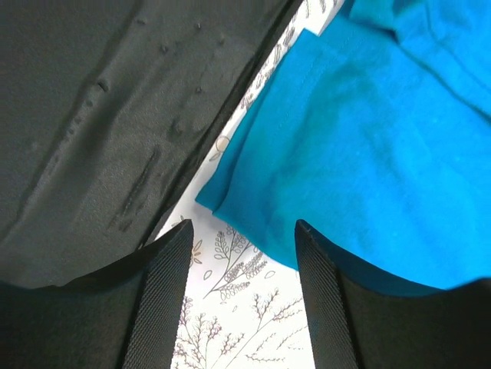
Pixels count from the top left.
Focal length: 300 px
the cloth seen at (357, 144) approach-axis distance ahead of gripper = 4.9 cm
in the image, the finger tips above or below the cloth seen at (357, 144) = Below
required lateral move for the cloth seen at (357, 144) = Right
